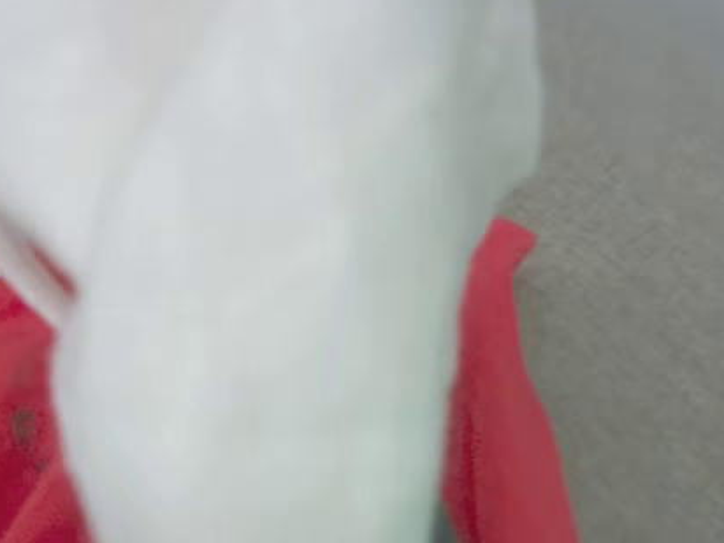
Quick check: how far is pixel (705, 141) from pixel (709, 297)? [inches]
~2.8 inches
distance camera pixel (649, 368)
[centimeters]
Roughly 25.9 centimeters from the viewpoint.
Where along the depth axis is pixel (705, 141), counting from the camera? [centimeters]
Maybe 31.8 centimeters.
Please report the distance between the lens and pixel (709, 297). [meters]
About 0.276 meters.
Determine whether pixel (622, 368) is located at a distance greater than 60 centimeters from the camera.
nope
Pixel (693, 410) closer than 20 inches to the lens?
yep
